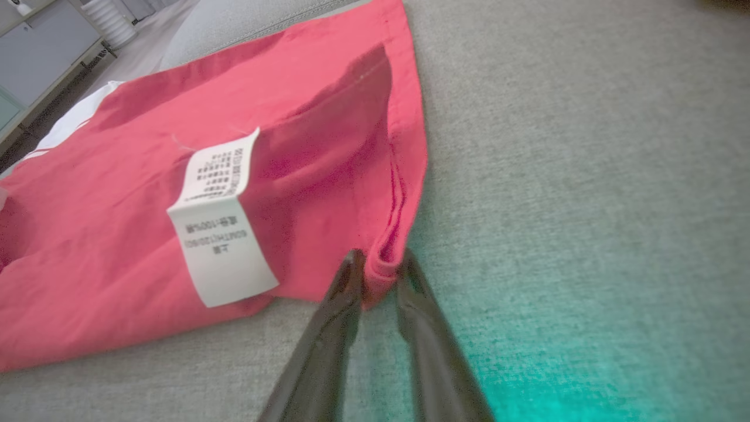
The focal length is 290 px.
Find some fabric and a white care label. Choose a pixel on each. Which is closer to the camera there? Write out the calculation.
Fabric: pixel (97, 291), depth ≈ 12.5 cm
White care label: pixel (227, 267), depth ≈ 9.3 cm
Comparison: 9.3 < 12.5
Answer: white care label
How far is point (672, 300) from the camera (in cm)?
7.5
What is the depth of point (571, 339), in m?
0.08
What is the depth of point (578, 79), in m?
0.12
